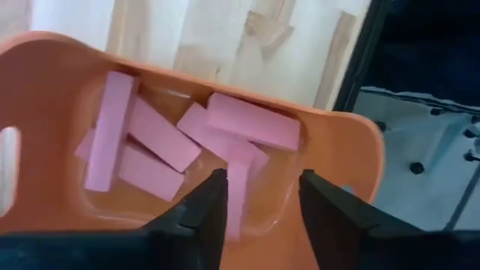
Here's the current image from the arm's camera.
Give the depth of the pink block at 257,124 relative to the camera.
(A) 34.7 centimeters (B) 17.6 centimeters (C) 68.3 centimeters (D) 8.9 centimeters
(B)
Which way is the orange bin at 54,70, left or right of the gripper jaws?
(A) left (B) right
(A)
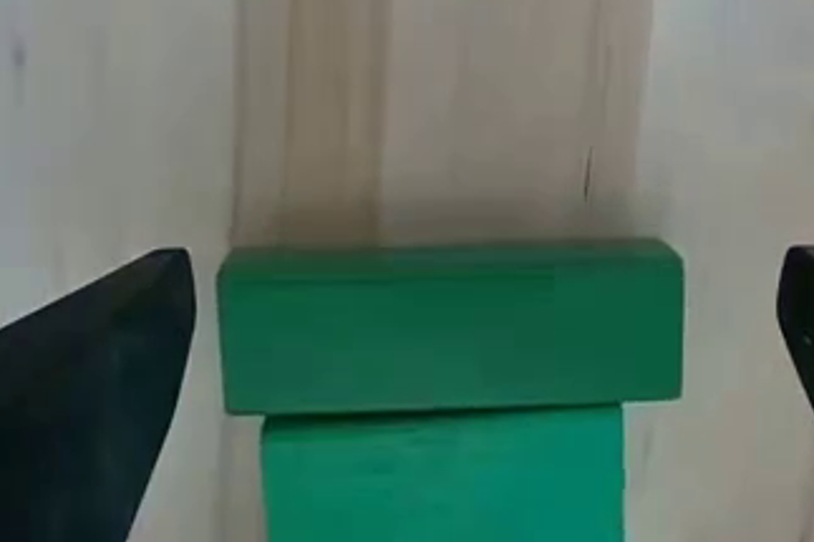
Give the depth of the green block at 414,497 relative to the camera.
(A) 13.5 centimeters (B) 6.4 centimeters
(A)
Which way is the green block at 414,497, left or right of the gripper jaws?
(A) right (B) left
(B)
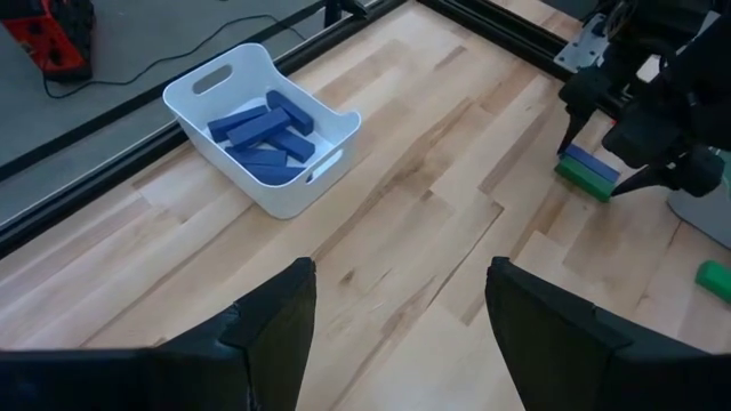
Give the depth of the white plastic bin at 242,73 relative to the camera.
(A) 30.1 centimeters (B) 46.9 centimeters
(B)
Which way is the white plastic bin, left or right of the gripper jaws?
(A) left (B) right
(A)
